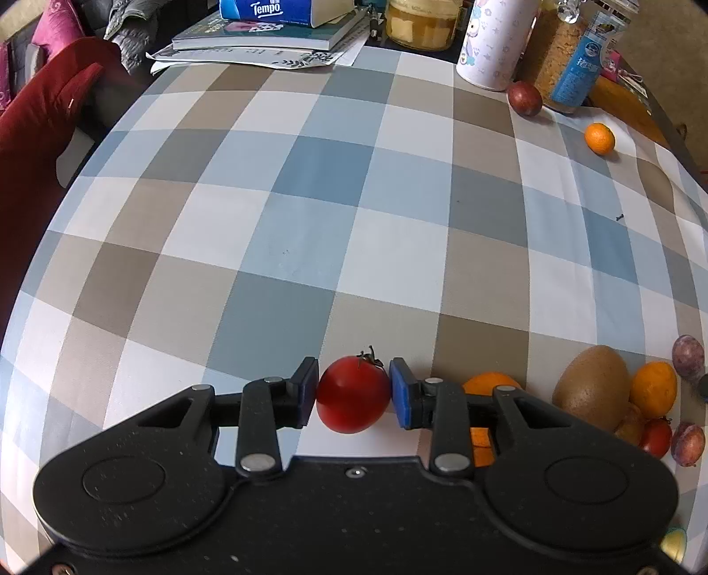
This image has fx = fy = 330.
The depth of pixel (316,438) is 0.167 m.
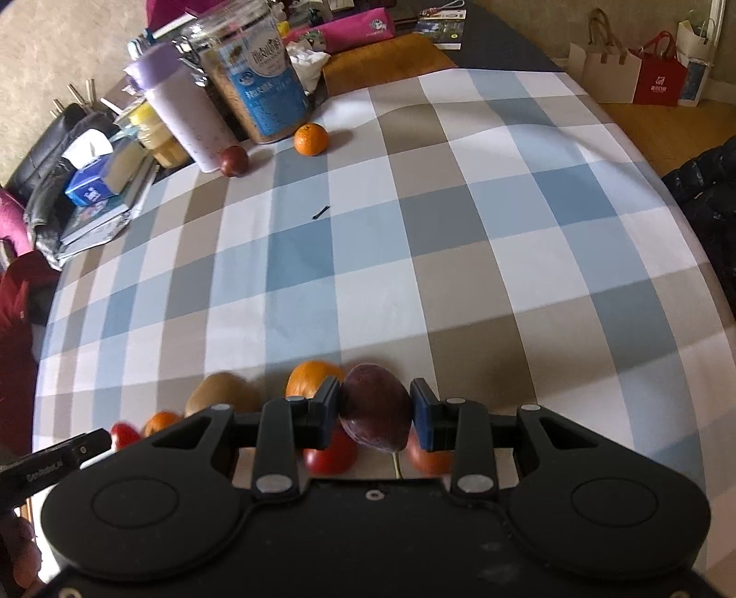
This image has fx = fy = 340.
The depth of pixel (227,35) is 0.250 m.
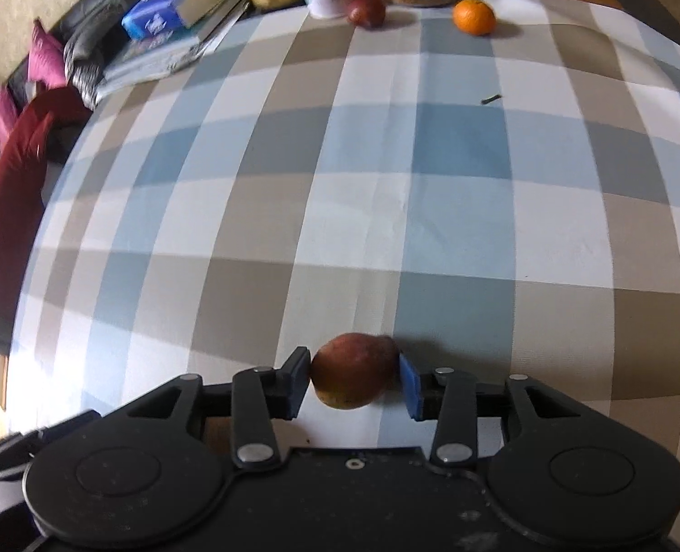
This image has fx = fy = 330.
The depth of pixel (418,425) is 0.160 m.
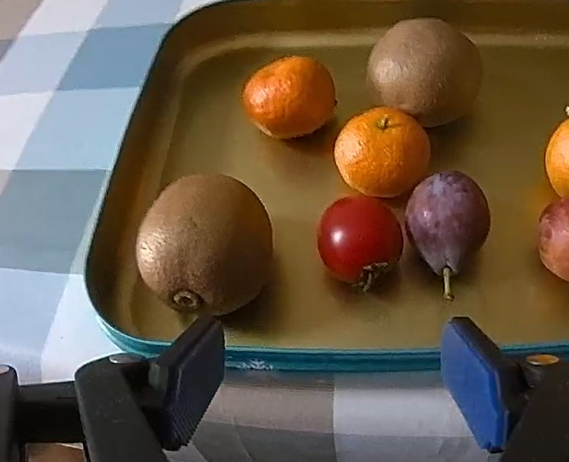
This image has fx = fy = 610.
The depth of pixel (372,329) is 0.244 m.
